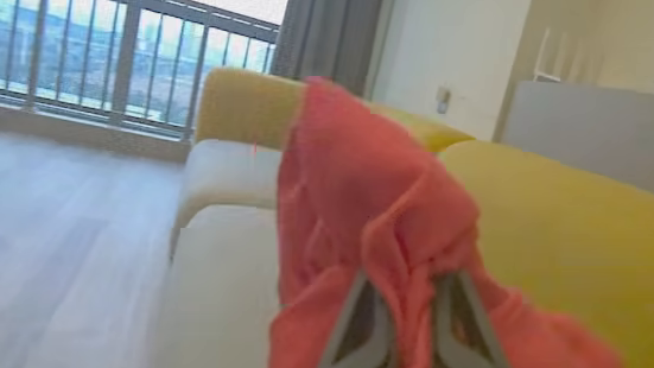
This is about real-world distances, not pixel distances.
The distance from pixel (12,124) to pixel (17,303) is 2.36 m.
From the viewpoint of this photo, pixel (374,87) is 3.48 m away.
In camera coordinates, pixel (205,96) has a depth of 2.81 m.
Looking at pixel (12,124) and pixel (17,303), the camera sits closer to pixel (17,303).
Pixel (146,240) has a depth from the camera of 2.24 m.
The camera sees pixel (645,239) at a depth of 0.81 m.
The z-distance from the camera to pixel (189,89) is 3.81 m.
